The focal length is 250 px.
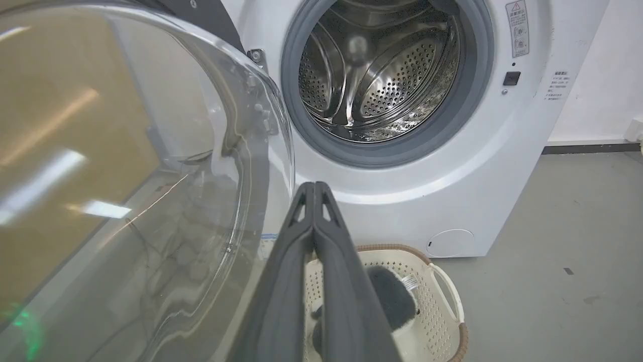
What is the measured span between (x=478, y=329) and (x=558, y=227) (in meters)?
0.46

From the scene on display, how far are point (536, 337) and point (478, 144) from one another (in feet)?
1.43

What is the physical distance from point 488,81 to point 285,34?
0.33 m

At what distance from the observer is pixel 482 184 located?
0.49 metres

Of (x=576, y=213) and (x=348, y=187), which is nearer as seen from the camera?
(x=348, y=187)

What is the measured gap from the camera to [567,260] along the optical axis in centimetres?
62.4

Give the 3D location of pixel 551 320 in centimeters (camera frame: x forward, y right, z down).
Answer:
(51.4, 51.7, 32.6)

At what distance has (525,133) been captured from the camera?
1.380 ft

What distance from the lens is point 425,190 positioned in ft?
1.67

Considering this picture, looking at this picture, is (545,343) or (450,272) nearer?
(545,343)

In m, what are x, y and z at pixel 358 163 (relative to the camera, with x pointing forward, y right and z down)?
(0.489, 0.078, -0.022)

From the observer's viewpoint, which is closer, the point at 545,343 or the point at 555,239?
the point at 545,343

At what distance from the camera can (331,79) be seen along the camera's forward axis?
29.14 inches

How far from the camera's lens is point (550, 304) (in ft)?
1.78

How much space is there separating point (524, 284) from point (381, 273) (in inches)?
15.56

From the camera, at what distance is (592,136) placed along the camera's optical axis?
95.0 centimetres

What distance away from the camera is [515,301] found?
557 mm
